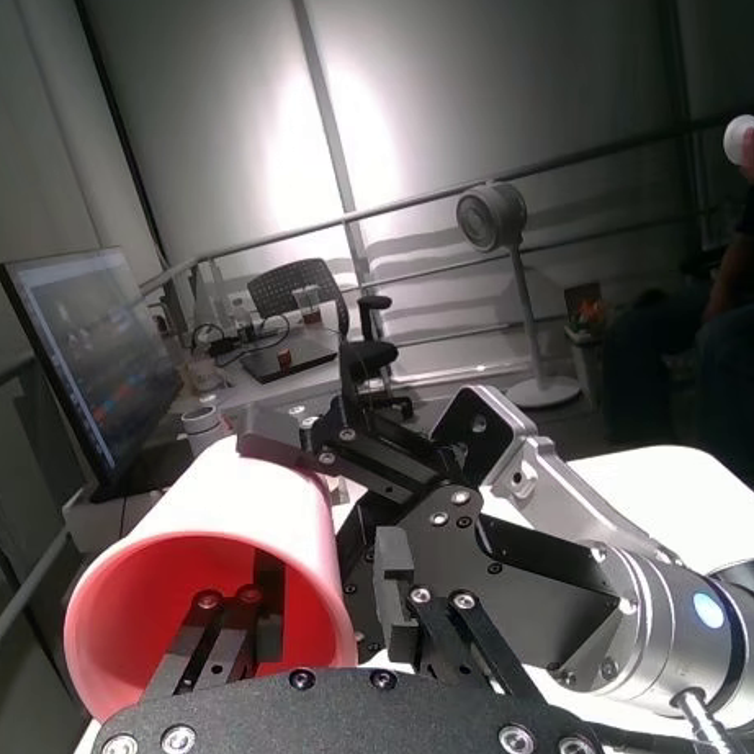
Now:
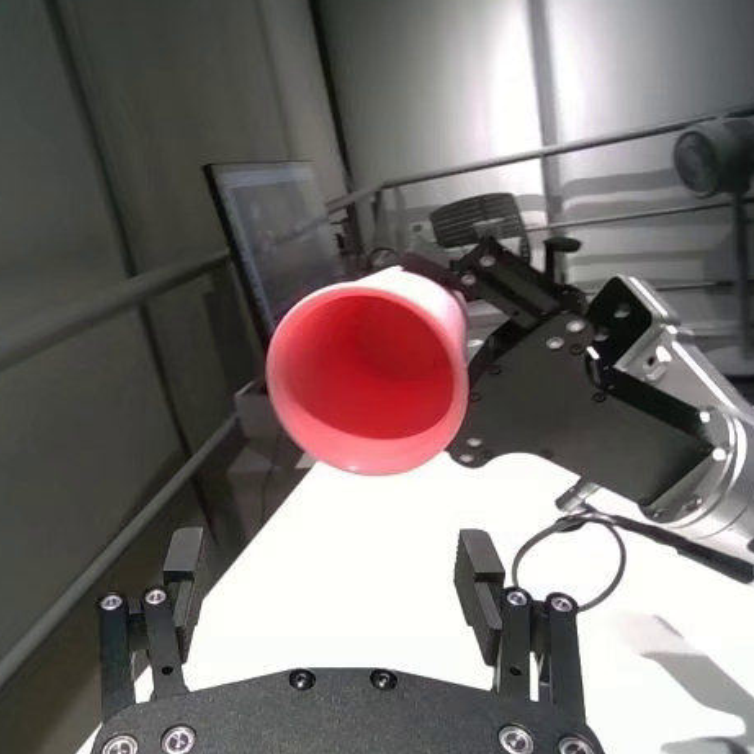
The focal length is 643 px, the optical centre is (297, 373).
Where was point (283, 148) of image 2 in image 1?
[90, 227]
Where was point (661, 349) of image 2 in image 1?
[525, 464]
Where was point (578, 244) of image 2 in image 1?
[389, 301]
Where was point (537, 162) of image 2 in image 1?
[341, 228]
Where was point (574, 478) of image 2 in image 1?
hidden
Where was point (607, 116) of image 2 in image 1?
[397, 184]
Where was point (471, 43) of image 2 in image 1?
[266, 121]
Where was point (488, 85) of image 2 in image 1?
[287, 159]
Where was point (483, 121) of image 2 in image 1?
[286, 192]
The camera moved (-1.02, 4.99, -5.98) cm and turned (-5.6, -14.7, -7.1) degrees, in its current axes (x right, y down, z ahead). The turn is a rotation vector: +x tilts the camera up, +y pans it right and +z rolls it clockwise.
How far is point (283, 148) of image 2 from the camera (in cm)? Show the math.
Same point in image 1: (90, 227)
Lens distortion: small
Without the rotation = (90, 227) rotated by (5.6, 14.7, 7.1) degrees = (281, 153)
Disparity in y = 153 - 148 = 5 px, too small to triangulate
Depth by eye ~ 243.7 cm
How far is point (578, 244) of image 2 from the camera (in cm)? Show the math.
Same point in image 1: (389, 301)
Lens distortion: small
Without the rotation = (389, 301) rotated by (5.6, 14.7, 7.1) degrees = (584, 252)
Disparity in y = 252 - 244 = 8 px, too small to triangulate
Depth by eye ~ 271.9 cm
